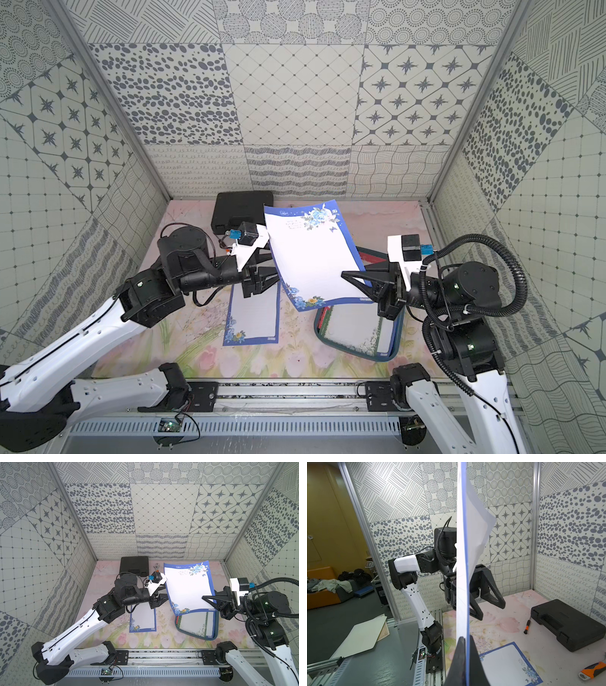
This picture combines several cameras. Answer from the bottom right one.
Between the orange handle near (602,663) and the spot at (501,605), which is further from where the shot was taken? Reply in plain English.
It's the orange handle near (602,663).

Between the spot at (361,605) and the spot at (525,521), which is further from where the shot was taken? Reply in plain English.
It's the spot at (361,605).

Between the spot at (375,553) and the spot at (333,593), which is further from where the shot was taken? Reply in plain English.
It's the spot at (333,593).

How far is the spot at (403,517) from where the picture was taken? Reply in plain English.
Approximately 70.1 centimetres.

